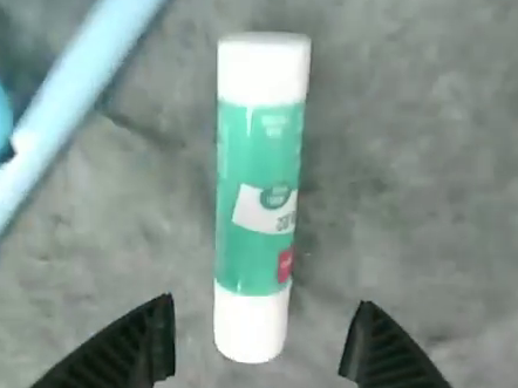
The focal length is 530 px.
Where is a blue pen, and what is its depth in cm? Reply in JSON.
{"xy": [61, 114], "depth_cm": 13.1}
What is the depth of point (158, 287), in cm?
15.9
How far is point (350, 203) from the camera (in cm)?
14.5
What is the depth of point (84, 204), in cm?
14.7
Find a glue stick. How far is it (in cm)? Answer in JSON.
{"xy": [261, 184], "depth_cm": 12.6}
